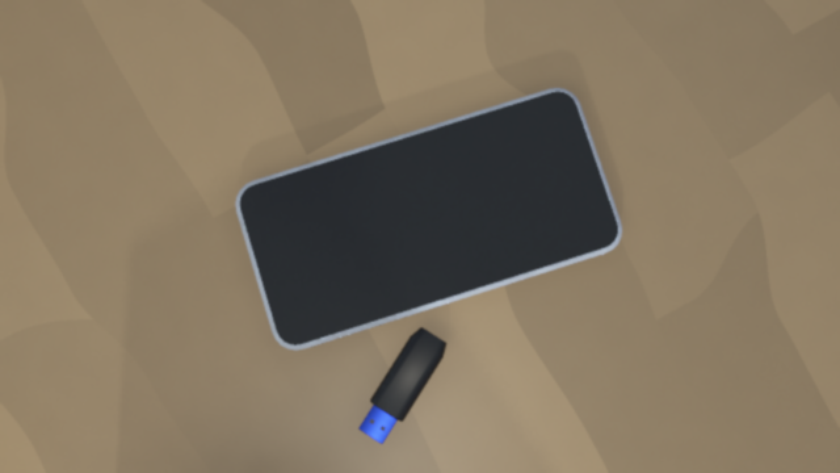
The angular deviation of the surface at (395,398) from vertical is 90 deg.
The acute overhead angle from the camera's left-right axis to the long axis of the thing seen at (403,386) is 58 deg.
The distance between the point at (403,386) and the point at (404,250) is 2.3 inches.
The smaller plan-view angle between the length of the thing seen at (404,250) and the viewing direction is 70 deg.
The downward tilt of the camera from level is 84 deg.
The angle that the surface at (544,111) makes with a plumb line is 90 deg.
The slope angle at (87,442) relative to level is 0 deg.
